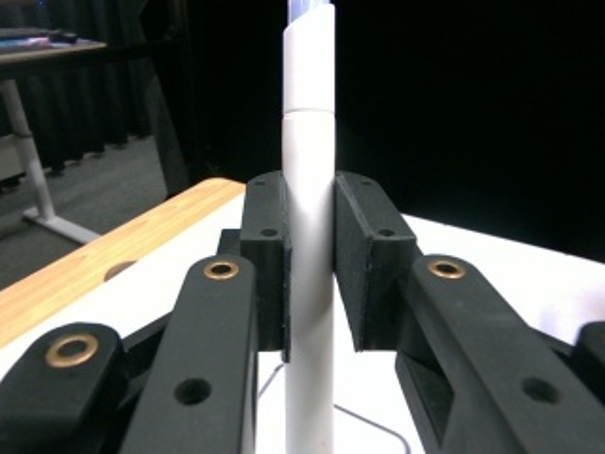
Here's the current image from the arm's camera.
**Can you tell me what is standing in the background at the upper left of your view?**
It's a desk or table with a pale metal leg.

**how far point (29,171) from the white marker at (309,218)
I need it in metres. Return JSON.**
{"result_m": 1.785}

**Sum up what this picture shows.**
My black gripper is holding a slim white marker-like object upright over a white tabletop with a wooden edge.

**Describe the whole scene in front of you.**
My two dark gripper fingers are closed around an upright white cylinder that looks like a marker or pen. Below it is a white surface with a light wooden edge and a thin dark cable or line on it. Behind that are a large black area, a grey floor and another table with some things on top at the left.

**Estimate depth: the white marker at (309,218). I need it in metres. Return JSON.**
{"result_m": 0.102}

